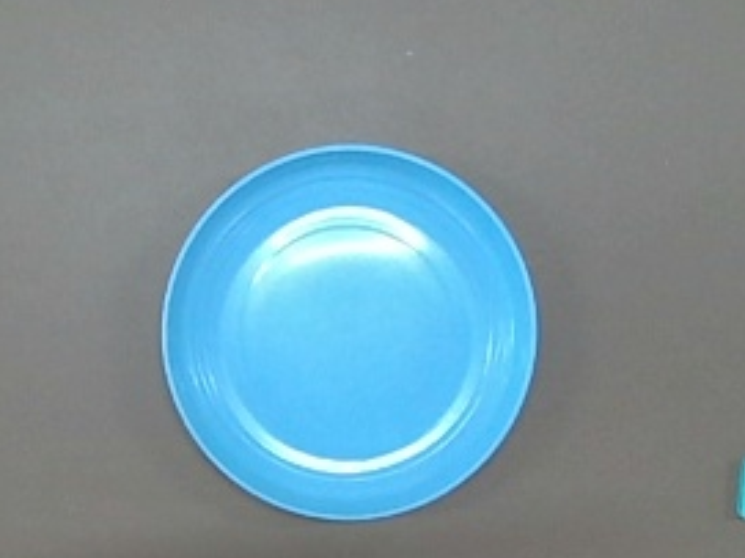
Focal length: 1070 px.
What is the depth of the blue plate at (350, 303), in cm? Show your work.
Actual size ≈ 19.7 cm
Edges: (349, 147), (349, 518)
Size in the image = 518 − 147 = 371 px
Depth = focal length × actual size ÷ size in the image = 1070 × 19.7 ÷ 371 = 56.8 cm
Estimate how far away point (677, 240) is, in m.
0.580
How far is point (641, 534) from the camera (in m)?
0.596
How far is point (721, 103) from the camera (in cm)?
57.2
